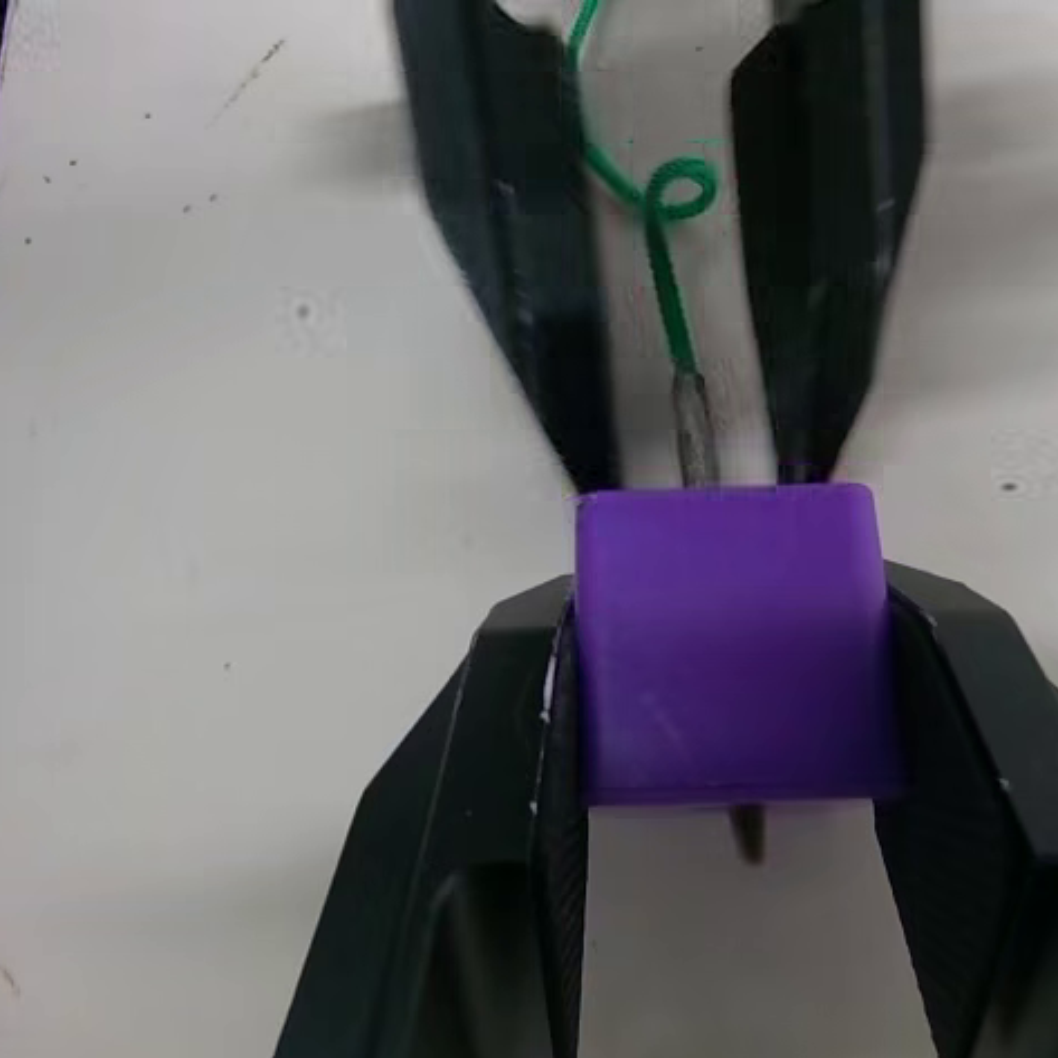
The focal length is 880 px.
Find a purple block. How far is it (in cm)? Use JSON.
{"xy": [728, 649], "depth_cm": 7.9}
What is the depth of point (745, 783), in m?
0.075
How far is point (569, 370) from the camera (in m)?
0.090
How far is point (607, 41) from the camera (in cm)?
13.7
